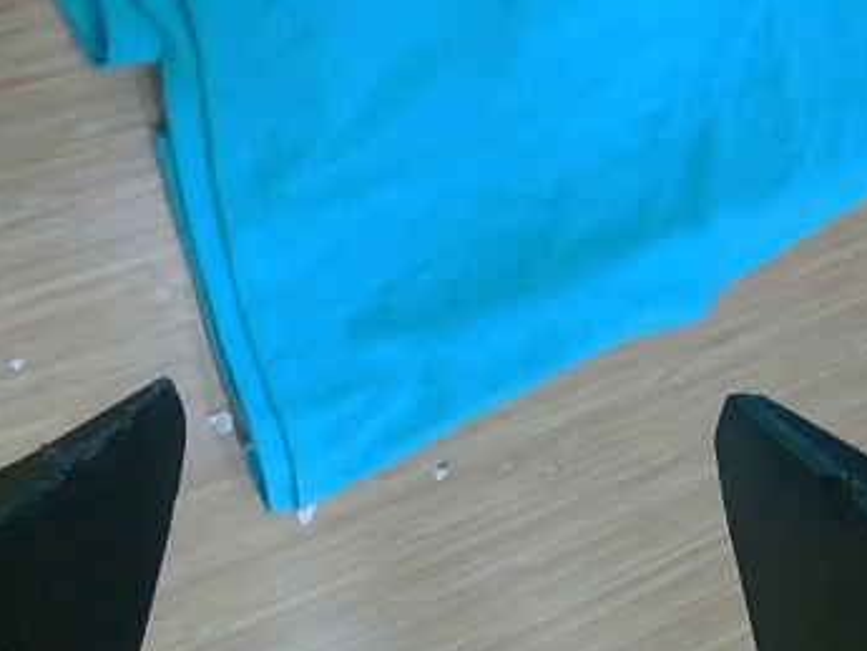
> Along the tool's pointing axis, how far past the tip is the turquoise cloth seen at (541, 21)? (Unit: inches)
6.3in
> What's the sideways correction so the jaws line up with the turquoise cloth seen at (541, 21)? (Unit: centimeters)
2.3cm right
